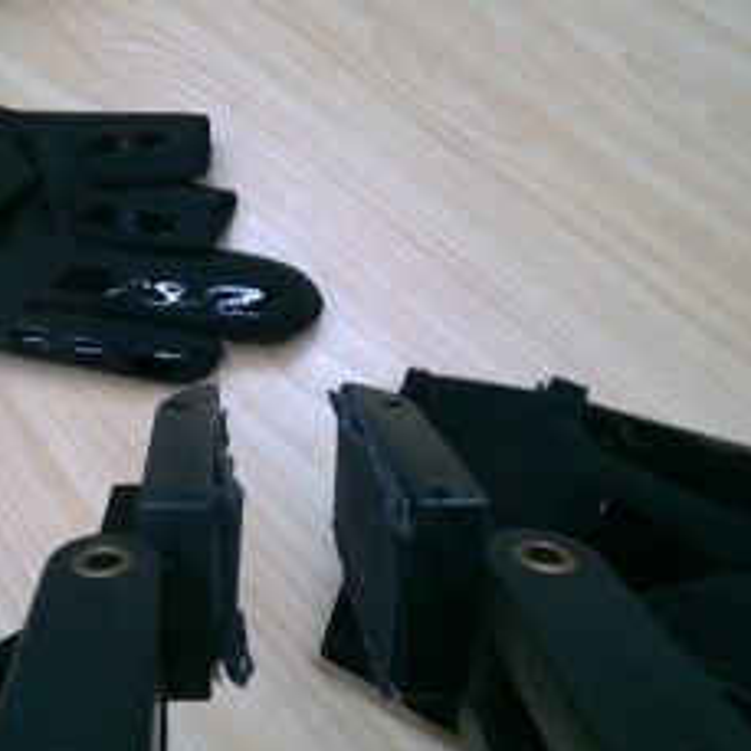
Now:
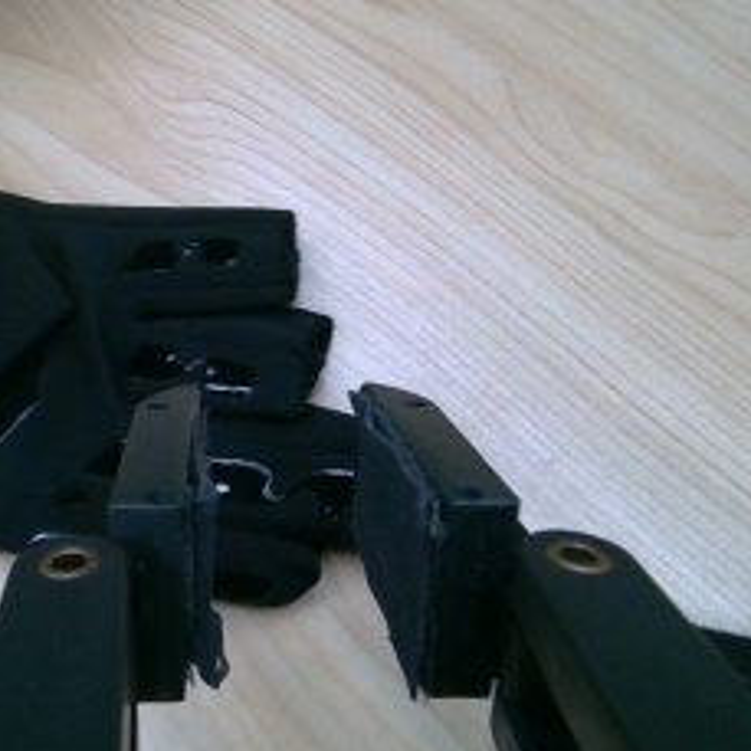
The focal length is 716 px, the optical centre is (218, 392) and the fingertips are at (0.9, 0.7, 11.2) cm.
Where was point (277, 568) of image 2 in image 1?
[187, 351]
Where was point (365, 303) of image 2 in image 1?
[261, 186]
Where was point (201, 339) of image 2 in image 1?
[136, 201]
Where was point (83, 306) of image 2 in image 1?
[46, 178]
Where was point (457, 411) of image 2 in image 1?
[328, 259]
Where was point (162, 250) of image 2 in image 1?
[107, 140]
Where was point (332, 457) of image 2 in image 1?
[231, 278]
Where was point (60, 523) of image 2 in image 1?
[30, 324]
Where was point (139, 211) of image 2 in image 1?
[90, 116]
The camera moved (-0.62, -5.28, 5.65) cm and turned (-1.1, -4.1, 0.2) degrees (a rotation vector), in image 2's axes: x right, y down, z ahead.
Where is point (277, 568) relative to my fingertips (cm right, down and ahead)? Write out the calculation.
Same point in image 1: (187, 351)
Lens distortion: small
With the camera's turn undone = (187, 351) rotated by (1.1, 4.1, -0.2) degrees = (238, 337)
Disparity in y = 337 - 568 = -231 px
Pixels from centre = 337 - 392 = -55 px
Depth = (focal length * move down - pixels from centre * move ahead) / disparity = (716 * (-5.28) - (-55) * 5.65) / (-231) = (-3780.48 - (-310.75)) / (-231) = -3469.73 / (-231) = 15.0 cm
Right of the camera = (x - centre x) * depth / focal length = (277 - 218) * 15.0 / 716 = 1.2 cm
Down from the camera = (y - centre y) * depth / focal length = (568 - 392) * 15.0 / 716 = 3.7 cm
Offset = (right, down, depth) - fingertips = (1.2, 3.7, 15.0) - (0.9, 0.7, 11.2) = (0.3, 3.0, 3.8) cm
Between the fingers? no
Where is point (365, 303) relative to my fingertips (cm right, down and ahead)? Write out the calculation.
Same point in image 1: (261, 186)
Lens distortion: small
With the camera's turn undone = (261, 186) rotated by (1.1, 4.1, -0.2) degrees = (312, 169)
Disparity in y = 169 - 303 = -134 px
Pixels from centre = 169 - 392 = -223 px
Depth = (focal length * move down - pixels from centre * move ahead) / disparity = (716 * (-5.28) - (-223) * 5.65) / (-134) = (-3780.48 - (-1259.95)) / (-134) = -2520.53 / (-134) = 18.8 cm
Right of the camera = (x - centre x) * depth / focal length = (365 - 218) * 18.8 / 716 = 3.9 cm
Down from the camera = (y - centre y) * depth / focal length = (303 - 392) * 18.8 / 716 = -2.3 cm
Offset = (right, down, depth) - fingertips = (3.9, -2.3, 18.8) - (0.9, 0.7, 11.2) = (3.0, -3.0, 7.6) cm
Between the fingers? no
